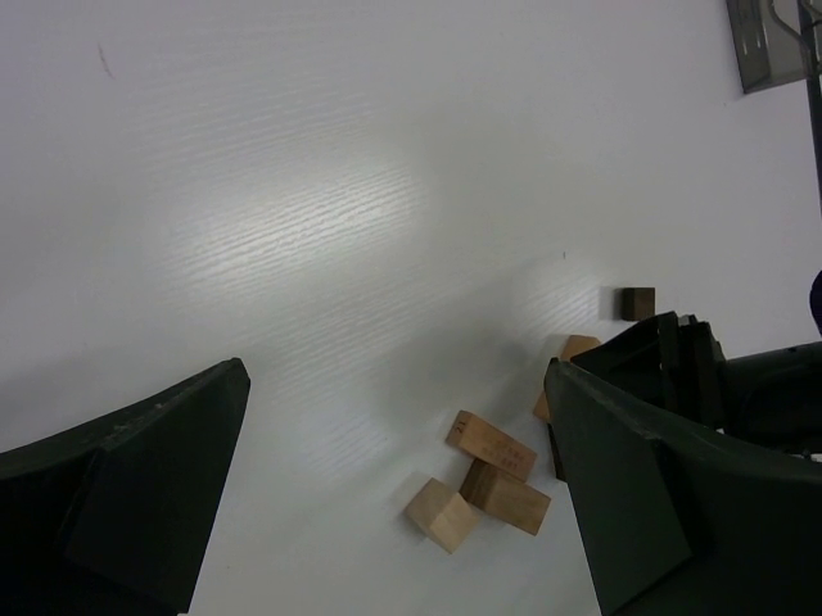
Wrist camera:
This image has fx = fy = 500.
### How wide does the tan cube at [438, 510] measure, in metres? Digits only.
0.042

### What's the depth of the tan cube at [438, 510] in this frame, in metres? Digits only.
0.318

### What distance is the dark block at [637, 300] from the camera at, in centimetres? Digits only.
43.3

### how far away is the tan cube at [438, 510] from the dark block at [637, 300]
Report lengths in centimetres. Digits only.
25.1

